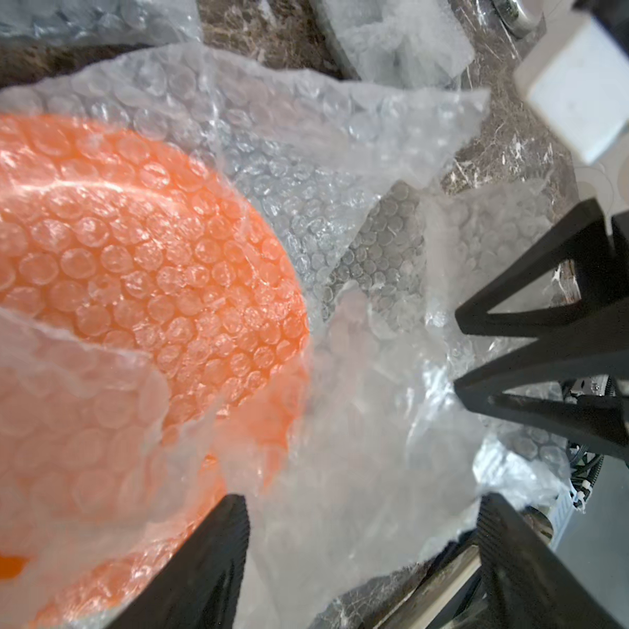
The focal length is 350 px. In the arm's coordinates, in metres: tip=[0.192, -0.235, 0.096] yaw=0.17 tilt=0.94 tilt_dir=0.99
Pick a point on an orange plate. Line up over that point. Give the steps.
Orange plate: at (62, 219)
Spot straight below the gripper: (240, 464)
Gap right in the image: about -0.067 m
Gap up in the image: about 0.083 m
Image right, in the arm's axes = (cos(yaw), sin(yaw)) = (cos(0.17), sin(0.17)) = (0.986, 0.169)
Image up, in the arm's axes = (-sin(yaw), cos(yaw)) = (-0.169, 0.986)
Move = gap right * image right + gap up * image up = -0.067 * (0.986, 0.169) + 0.083 * (-0.169, 0.986) = (-0.080, 0.071) m
Target = tip + move = (0.192, -0.235) + (-0.080, 0.071) = (0.112, -0.164) m
Distance to move = sqrt((-0.080)^2 + 0.071^2) = 0.107 m
Lined up before the move (within 0.02 m)? 0.107 >= 0.02, so no
